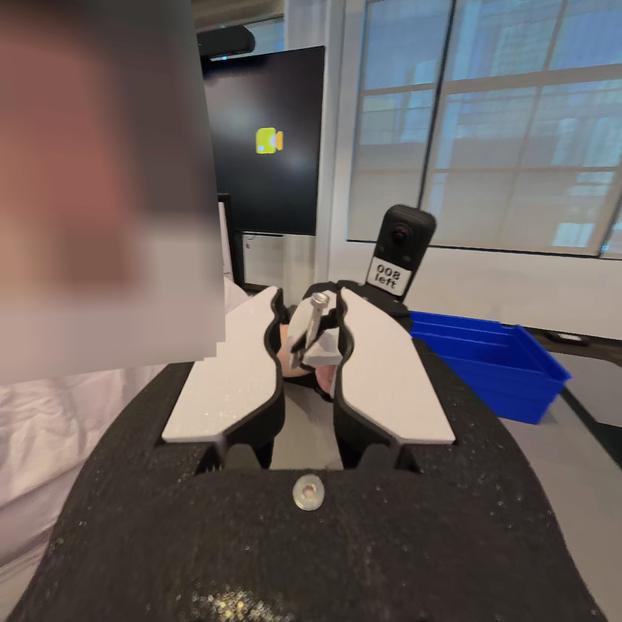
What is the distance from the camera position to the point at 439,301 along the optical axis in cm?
277.7

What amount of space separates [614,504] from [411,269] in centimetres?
38.9

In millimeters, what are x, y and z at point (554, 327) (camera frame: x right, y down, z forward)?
(2339, 154, 2507)

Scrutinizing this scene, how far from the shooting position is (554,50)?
201.7 centimetres

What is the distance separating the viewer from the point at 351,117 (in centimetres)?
251.8

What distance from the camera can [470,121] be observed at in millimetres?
2309

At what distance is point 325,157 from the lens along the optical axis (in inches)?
96.61

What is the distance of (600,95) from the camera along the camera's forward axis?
2.012 meters

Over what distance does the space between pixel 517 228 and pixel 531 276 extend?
47.0 cm

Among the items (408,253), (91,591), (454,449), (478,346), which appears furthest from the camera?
(478,346)

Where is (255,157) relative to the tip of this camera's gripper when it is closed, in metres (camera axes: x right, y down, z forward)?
(-0.344, -0.944, 1.477)

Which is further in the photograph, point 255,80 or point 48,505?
point 255,80

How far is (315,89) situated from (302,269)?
1.678 m

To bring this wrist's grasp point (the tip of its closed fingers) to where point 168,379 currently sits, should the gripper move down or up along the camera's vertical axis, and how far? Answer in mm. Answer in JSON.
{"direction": "down", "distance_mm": 30}

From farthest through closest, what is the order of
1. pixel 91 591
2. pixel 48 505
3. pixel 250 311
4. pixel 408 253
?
pixel 48 505, pixel 408 253, pixel 250 311, pixel 91 591

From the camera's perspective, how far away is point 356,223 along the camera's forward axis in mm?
2870

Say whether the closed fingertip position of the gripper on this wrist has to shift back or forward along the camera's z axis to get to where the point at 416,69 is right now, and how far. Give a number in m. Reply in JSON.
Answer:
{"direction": "forward", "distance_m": 2.172}

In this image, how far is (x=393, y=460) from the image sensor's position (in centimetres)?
6.3

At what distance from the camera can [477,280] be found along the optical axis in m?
2.603

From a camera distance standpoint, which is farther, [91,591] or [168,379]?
[168,379]

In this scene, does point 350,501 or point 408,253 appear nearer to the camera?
point 350,501

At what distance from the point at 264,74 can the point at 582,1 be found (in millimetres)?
2459

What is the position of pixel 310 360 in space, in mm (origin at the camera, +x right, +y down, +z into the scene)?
(0, 29, 152)

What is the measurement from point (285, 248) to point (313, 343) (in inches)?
108.48

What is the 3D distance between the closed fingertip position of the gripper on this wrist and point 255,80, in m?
1.898

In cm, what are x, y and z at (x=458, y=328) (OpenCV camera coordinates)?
(34.0, 4.1, 60.3)

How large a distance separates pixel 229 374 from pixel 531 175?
3185 mm
